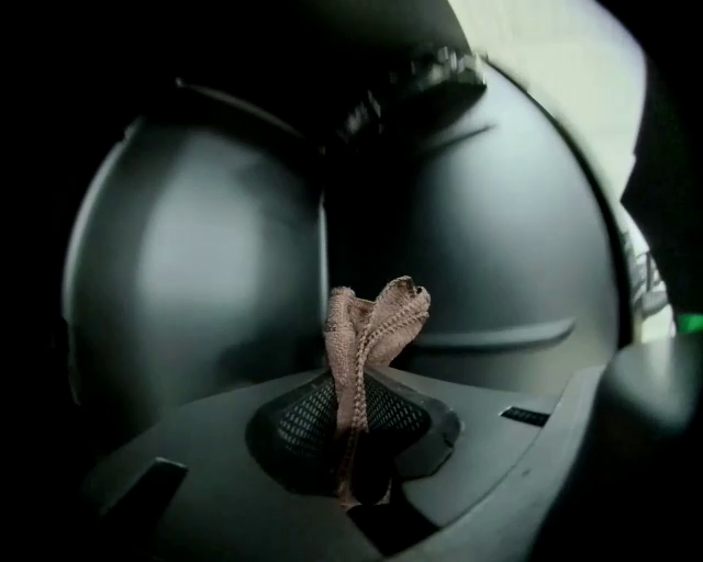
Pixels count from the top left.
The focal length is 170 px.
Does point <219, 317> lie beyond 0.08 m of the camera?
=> Yes
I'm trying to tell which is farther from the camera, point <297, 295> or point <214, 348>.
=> point <297, 295>
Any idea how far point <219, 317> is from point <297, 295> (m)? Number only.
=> 0.095
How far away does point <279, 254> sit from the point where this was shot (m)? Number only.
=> 0.198
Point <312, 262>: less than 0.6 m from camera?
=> Yes
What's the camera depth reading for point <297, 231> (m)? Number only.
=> 0.219
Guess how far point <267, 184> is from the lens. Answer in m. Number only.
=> 0.189
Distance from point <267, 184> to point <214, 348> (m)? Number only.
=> 0.205
